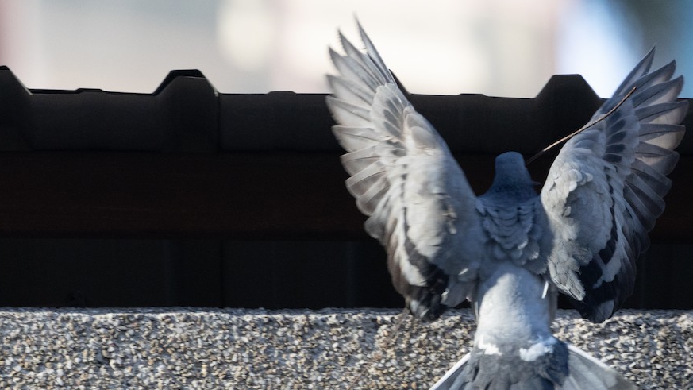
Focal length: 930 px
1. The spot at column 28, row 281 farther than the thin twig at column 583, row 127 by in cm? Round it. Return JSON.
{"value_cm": 26}
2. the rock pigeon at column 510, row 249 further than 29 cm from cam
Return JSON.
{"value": true}
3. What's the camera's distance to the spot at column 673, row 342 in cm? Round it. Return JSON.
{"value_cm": 85}
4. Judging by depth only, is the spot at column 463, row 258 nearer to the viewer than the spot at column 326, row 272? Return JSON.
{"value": true}
